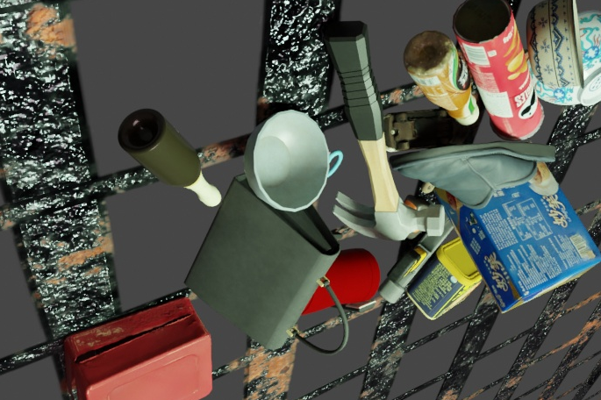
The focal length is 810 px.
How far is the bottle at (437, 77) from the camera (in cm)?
94.1
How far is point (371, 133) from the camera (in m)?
0.89
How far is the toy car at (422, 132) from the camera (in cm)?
98.8
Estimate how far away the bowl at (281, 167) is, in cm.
85.5
